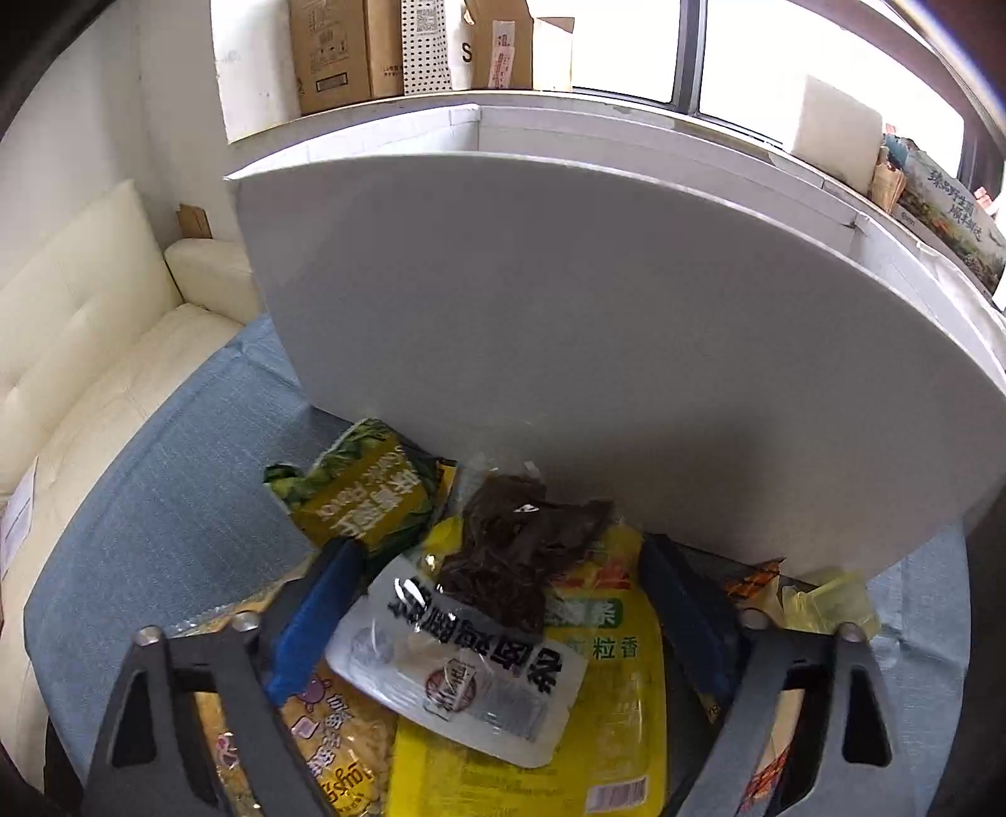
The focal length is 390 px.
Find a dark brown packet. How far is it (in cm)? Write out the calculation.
Location: (522, 553)
Opposite edges: (463, 510), (565, 570)
Apparent span = √((565 - 463)² + (570 - 510)²) = 118 px
True span ≈ 3.4 cm
Distance from the camera = focal length × true span / apparent span = 390 × 3.4 / 118 = 11.2 cm
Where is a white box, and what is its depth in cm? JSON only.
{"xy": [597, 352], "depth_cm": 8.8}
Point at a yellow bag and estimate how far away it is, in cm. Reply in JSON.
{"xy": [616, 704], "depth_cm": 8.8}
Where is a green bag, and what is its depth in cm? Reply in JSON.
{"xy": [358, 490], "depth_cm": 12.1}
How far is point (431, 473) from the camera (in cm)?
14.8
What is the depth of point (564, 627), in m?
0.097
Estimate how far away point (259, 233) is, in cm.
10.2
